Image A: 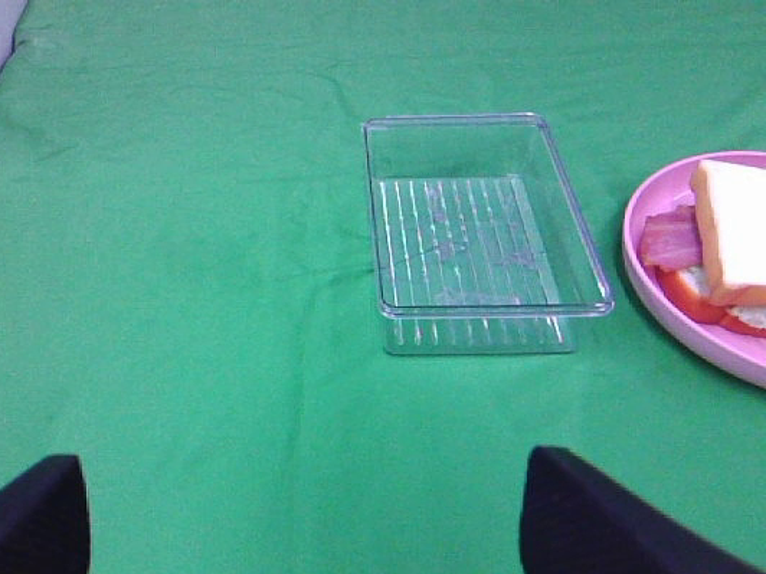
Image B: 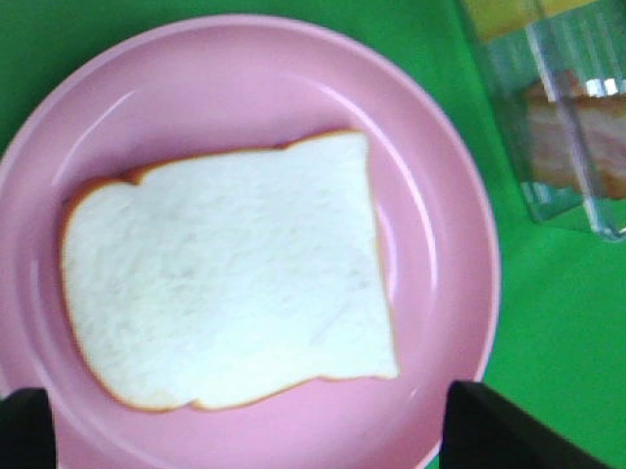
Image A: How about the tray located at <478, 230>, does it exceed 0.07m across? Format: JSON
{"value": true}
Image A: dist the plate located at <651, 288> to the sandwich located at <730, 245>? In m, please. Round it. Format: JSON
{"value_m": 0.05}
